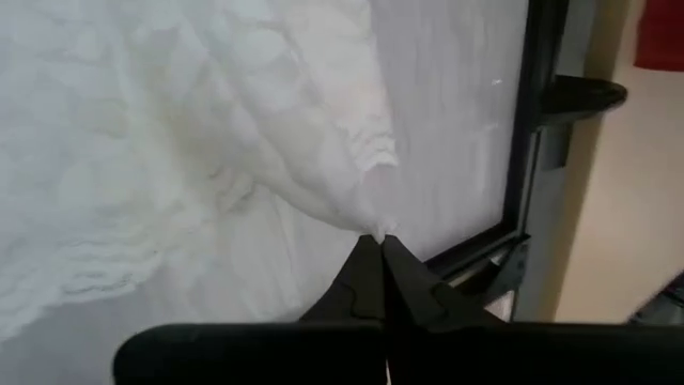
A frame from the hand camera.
(1) Estimate how far from the lens the spot at (x=128, y=202) is.
[A] 0.152 meters
[B] 0.080 meters
[C] 0.042 meters
Solution: A
(2) I want to know how far the spot at (x=620, y=316) is from the camera.
[A] 0.651 meters
[B] 0.929 meters
Solution: A
(3) The spot at (x=224, y=61) or the spot at (x=233, y=208): which one is nearer the camera?
[A] the spot at (x=224, y=61)
[B] the spot at (x=233, y=208)
Solution: A
(4) How much is the distance from the spot at (x=224, y=61) to the spot at (x=128, y=202)?
[A] 0.075 meters
[B] 0.039 meters
[C] 0.020 meters
Solution: A
(5) the depth at the spot at (x=8, y=164)?
[A] 0.126 meters
[B] 0.061 meters
Solution: A
(6) The spot at (x=366, y=140) — depth?
[A] 0.398 meters
[B] 0.108 meters
[C] 0.207 meters
Solution: C
(7) Give me the direct distance from the spot at (x=8, y=164) to the spot at (x=412, y=283).
[A] 0.151 meters
[B] 0.531 meters
[C] 0.283 meters
Solution: A
(8) does the spot at (x=412, y=283) sit further than 0.04 meters away from the lens
[A] Yes
[B] No
Solution: A
